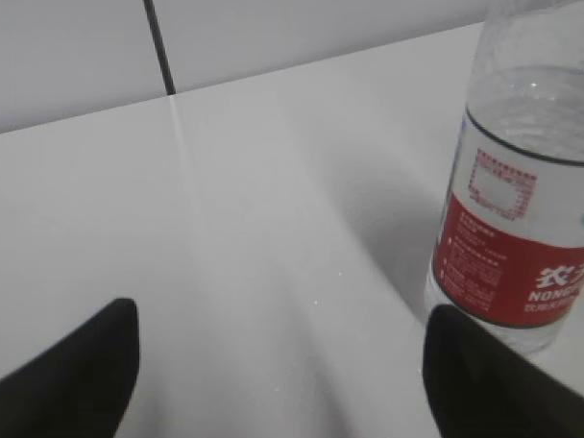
1. What's the fingertip-to-target distance if the target is the bottle at x=518, y=223?
9.5 cm
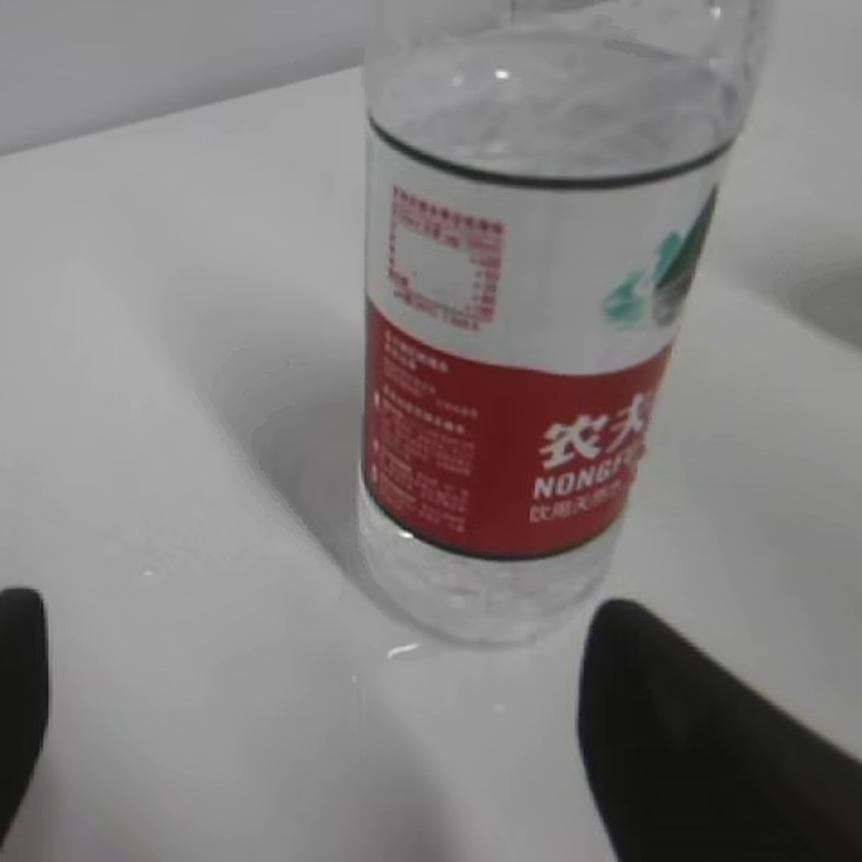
2. What's the fingertip-to-target distance if the target is the bottle at x=523, y=360?
5.9 cm
